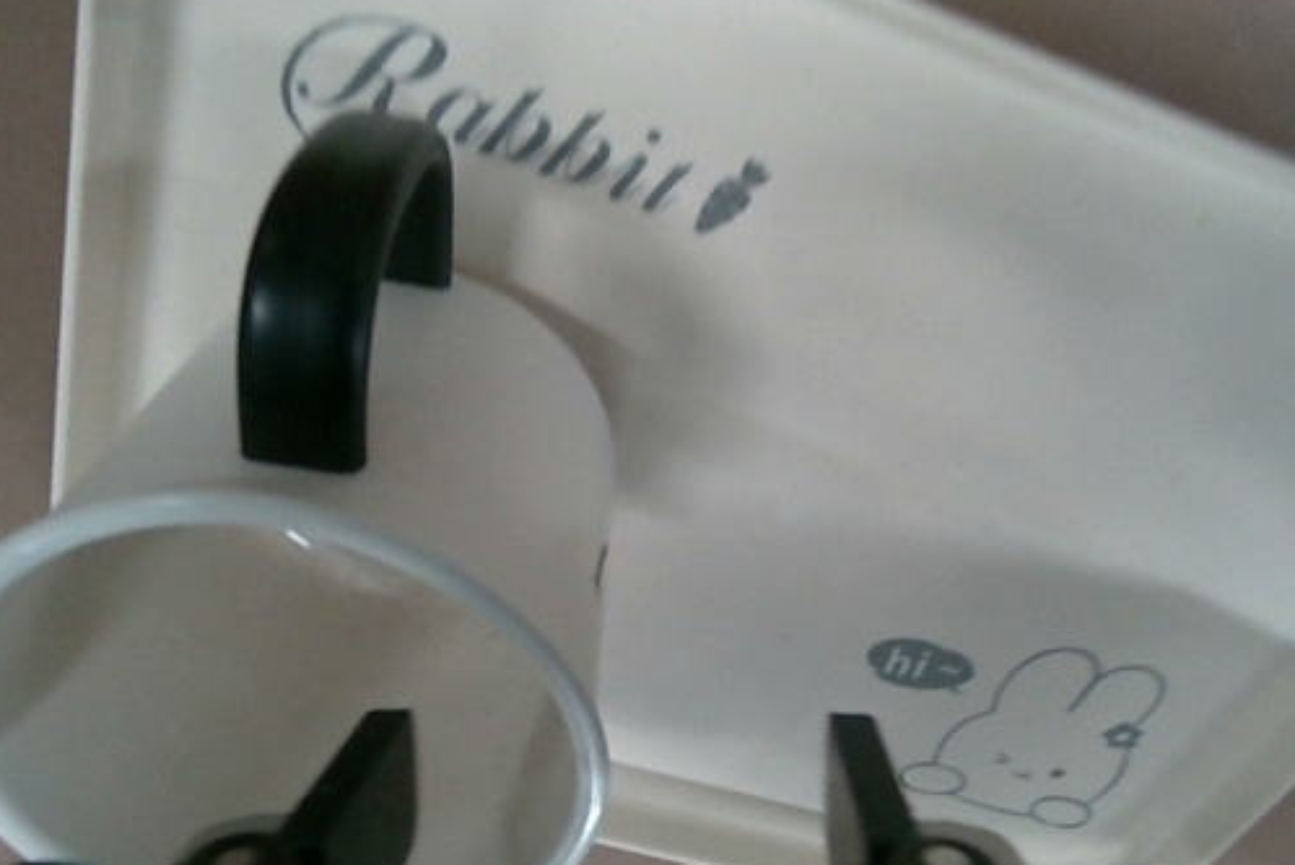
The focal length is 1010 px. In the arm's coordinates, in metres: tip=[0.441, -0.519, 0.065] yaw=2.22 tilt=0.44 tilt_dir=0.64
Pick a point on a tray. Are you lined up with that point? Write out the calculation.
Tray: at (1062, 432)
Where the gripper would land: (633, 528)
Error right in the picture ≈ 0.092 m
Error up in the picture ≈ 0.023 m
Picture right, in the arm's axes = (cos(yaw), sin(yaw)) = (cos(2.22), sin(2.22)) = (-0.605, 0.797)
Picture up, in the arm's axes = (-sin(yaw), cos(yaw)) = (-0.797, -0.605)
Move = error right × picture right + error up × picture up = 0.092 × (-0.605, 0.797) + 0.023 × (-0.797, -0.605) = (-0.074, 0.059) m
Goal = tip + move = (0.441, -0.519) + (-0.074, 0.059) = (0.367, -0.460) m
Length of the move = √((-0.074)² + 0.059²) = 0.095 m
Lined up (within 0.02 m)? 0.095 ≥ 0.02, so no
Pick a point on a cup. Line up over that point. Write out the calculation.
Cup: at (346, 518)
Where the gripper would land: (633, 528)
Error right in the picture ≈ -0.028 m
Error up in the picture ≈ 0.065 m
Picture right, in the arm's axes = (cos(yaw), sin(yaw)) = (cos(2.22), sin(2.22)) = (-0.605, 0.797)
Picture up, in the arm's axes = (-sin(yaw), cos(yaw)) = (-0.797, -0.605)
Move = error right × picture right + error up × picture up = -0.028 × (-0.605, 0.797) + 0.065 × (-0.797, -0.605) = (-0.035, -0.062) m
Goal = tip + move = (0.441, -0.519) + (-0.035, -0.062) = (0.406, -0.581) m
Length of the move = √((-0.035)² + (-0.062)²) = 0.071 m
Already lined up (within 0.02 m)? 0.071 ≥ 0.02, so no
